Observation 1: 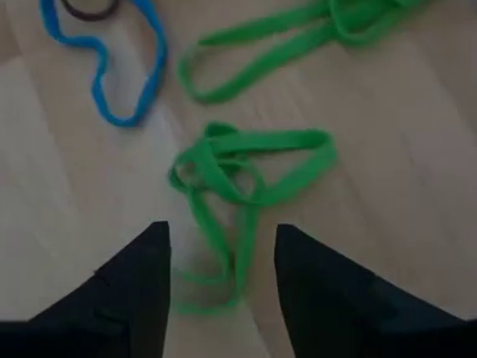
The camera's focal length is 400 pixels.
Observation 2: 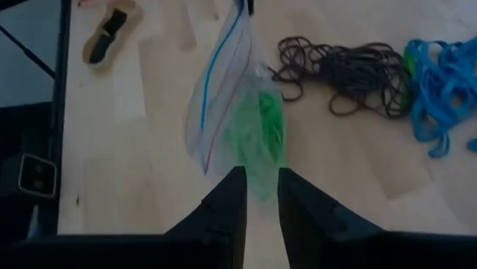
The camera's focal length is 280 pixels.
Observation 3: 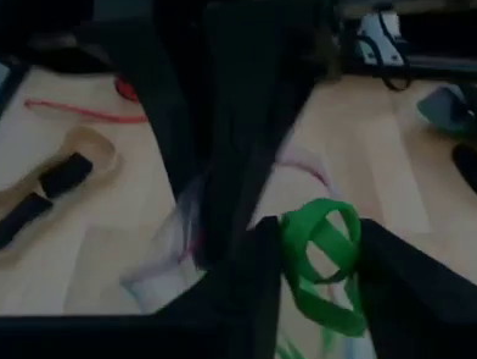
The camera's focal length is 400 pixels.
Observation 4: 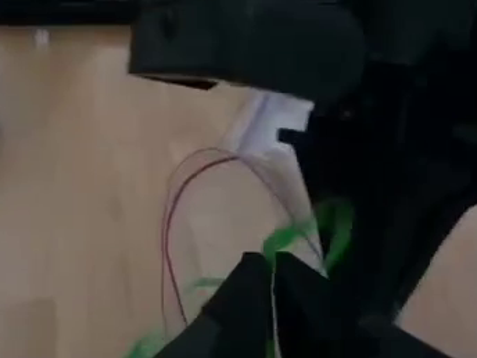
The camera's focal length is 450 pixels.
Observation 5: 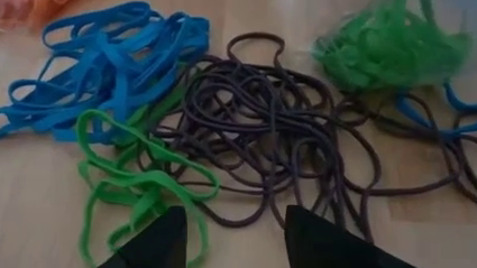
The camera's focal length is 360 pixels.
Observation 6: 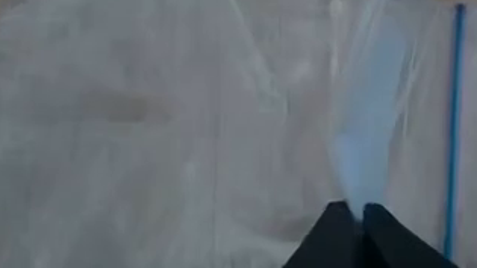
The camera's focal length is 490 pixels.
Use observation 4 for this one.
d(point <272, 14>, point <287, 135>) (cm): 7.6
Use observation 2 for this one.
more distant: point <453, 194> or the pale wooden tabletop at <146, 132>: pale wooden tabletop at <146, 132>
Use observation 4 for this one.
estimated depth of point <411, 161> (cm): 12.1
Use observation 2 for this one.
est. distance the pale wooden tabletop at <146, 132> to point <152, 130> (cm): 0.7
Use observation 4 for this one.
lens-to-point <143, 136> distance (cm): 35.2
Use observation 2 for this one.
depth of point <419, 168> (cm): 25.7
